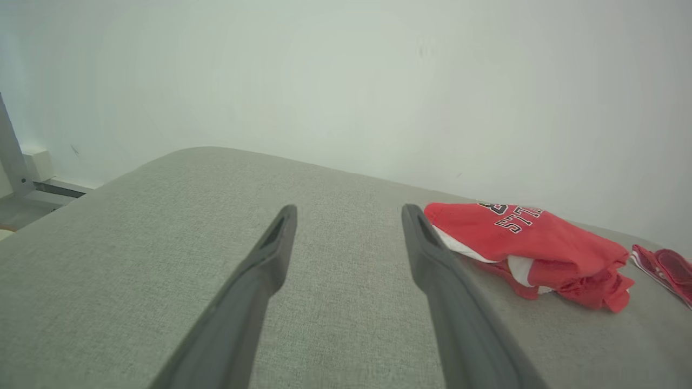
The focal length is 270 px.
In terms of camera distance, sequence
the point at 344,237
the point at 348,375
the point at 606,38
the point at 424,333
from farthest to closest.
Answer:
the point at 606,38, the point at 344,237, the point at 424,333, the point at 348,375

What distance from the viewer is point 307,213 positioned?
335mm

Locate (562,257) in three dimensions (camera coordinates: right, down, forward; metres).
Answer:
(0.187, 0.046, 0.222)

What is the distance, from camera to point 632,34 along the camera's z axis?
514 millimetres

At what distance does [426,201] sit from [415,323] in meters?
0.256

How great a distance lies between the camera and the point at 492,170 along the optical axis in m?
0.659

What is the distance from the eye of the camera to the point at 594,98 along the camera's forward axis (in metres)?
0.573

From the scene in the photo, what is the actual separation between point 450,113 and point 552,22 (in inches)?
10.40

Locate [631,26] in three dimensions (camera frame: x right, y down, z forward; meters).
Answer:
(0.600, -0.382, 0.508)

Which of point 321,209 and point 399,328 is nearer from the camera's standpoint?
point 399,328

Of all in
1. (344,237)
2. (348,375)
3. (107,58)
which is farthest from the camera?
(107,58)

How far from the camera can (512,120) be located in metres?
0.604

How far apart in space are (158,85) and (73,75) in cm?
23.3

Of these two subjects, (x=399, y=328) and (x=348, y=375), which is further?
(x=399, y=328)

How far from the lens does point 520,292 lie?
27.2 centimetres

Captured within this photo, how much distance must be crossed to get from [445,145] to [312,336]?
0.569 meters

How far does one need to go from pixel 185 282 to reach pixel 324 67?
527mm

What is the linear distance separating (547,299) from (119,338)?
398 millimetres

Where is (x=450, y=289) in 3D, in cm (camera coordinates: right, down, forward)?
(2.7, 2.3, 6.9)

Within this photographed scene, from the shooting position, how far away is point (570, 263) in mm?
223

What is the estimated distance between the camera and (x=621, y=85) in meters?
0.557

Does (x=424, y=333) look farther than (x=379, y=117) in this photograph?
No

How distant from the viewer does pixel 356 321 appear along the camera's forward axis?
0.220 m
